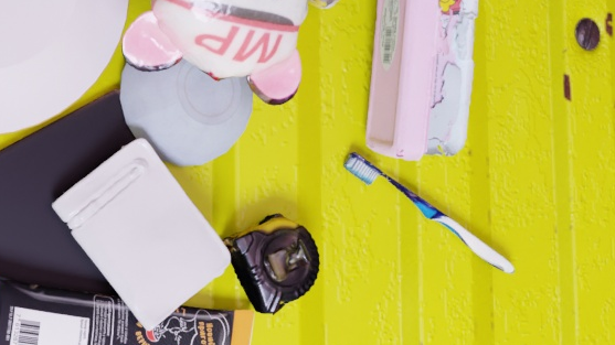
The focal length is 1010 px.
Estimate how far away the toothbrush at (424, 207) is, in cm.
83.9
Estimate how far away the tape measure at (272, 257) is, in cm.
76.3
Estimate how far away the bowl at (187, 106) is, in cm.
74.6
